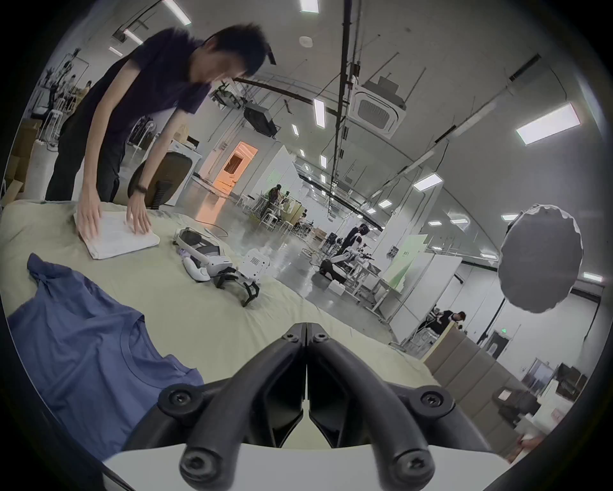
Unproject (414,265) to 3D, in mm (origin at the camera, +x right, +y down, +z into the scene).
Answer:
(2464, 441, 3651)

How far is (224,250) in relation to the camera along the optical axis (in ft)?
3.149

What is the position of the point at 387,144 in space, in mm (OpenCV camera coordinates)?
(2861, -3618, 5376)

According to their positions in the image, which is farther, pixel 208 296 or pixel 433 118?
pixel 433 118

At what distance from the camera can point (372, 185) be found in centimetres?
752.4

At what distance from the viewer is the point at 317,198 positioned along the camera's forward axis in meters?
7.480

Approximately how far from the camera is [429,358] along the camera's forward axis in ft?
3.097

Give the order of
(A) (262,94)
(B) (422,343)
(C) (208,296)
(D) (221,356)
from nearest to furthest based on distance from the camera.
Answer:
(D) (221,356) < (C) (208,296) < (B) (422,343) < (A) (262,94)

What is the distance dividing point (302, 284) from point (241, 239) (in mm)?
1335

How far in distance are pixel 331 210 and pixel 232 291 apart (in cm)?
707.0

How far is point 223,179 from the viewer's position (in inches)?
259.83

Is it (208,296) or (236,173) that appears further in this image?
(236,173)

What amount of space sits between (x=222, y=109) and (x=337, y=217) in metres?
6.739

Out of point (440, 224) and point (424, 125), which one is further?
point (440, 224)

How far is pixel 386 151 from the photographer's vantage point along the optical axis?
570.9 cm

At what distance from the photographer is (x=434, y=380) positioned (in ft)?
2.327

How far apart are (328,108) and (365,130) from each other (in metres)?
2.327

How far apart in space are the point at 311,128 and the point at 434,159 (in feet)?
15.353

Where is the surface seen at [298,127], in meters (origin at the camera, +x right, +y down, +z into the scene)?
(-0.322, -4.810, 6.348)

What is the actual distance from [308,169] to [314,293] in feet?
20.797

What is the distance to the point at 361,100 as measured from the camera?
2484 millimetres

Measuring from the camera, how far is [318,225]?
24.247ft

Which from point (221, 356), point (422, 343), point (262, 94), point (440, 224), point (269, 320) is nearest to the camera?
point (221, 356)
